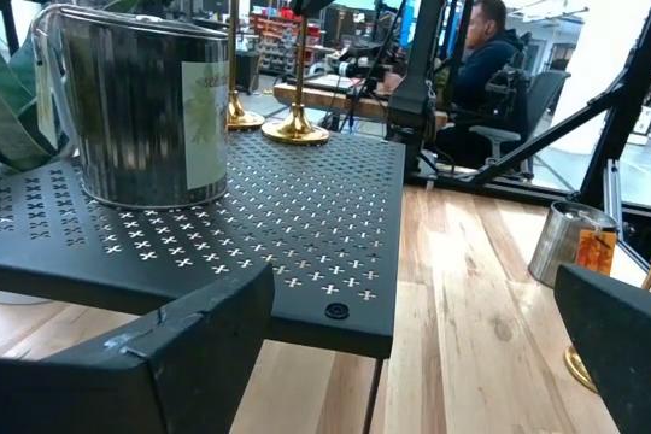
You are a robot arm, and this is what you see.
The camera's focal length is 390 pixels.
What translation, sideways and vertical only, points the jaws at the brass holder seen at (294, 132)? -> left: 9.6 cm, up: 0.7 cm
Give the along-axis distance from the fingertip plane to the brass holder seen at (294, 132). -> 29.1 cm
